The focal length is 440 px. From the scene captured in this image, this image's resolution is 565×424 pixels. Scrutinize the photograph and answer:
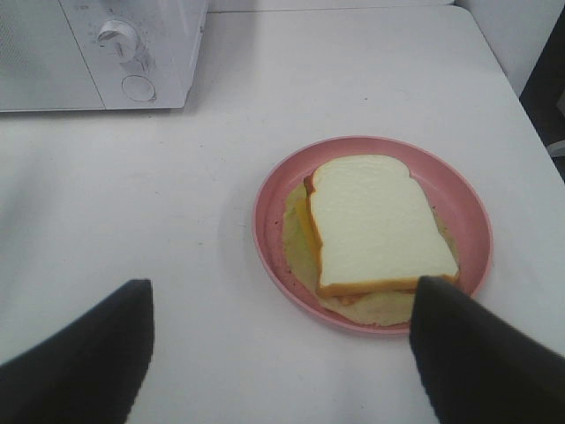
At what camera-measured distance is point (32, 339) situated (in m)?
0.36

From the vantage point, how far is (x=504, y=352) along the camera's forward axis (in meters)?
0.08

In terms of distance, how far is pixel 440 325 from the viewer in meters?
0.10

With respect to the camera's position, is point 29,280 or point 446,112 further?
point 446,112

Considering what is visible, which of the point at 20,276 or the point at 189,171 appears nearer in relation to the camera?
the point at 20,276

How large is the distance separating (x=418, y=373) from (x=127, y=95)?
0.41 m

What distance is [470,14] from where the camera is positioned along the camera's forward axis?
665 mm

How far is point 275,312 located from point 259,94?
29.3 centimetres

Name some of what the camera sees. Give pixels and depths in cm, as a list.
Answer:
- sandwich (376, 225): 36.1 cm
- round pink plate (273, 200): 43.1 cm
- white microwave (159, 52): 46.2 cm

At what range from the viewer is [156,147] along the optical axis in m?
0.50

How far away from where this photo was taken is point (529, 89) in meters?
0.64

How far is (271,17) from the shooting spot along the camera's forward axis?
67.6cm

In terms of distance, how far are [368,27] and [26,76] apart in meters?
0.45

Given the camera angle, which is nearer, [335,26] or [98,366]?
[98,366]

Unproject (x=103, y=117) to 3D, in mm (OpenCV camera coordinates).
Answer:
(-216, -94, 538)

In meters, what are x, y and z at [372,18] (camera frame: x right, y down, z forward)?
(0.135, -0.266, 0.667)

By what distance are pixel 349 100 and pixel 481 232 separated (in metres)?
0.24

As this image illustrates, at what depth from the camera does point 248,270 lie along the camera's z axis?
39.7cm
